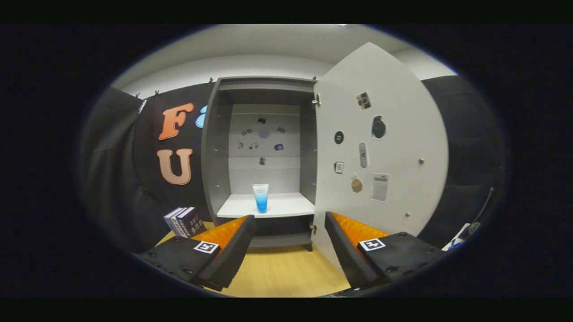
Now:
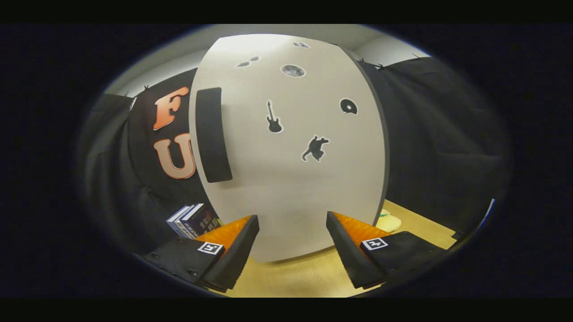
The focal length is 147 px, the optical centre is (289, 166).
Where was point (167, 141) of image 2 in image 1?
[169, 152]
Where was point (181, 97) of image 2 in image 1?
[187, 113]
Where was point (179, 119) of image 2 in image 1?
[183, 134]
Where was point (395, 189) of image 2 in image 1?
hidden
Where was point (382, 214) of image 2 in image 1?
hidden
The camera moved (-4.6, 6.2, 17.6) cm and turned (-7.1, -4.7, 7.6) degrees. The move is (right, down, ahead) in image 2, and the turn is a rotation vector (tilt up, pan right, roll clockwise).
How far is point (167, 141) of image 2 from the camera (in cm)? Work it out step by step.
Match in image 1: (169, 152)
Lens distortion: too large to triangulate
Estimated depth ≈ 68.0 cm
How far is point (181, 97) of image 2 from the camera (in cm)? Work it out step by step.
Match in image 1: (187, 113)
Lens distortion: too large to triangulate
Estimated depth ≈ 65.4 cm
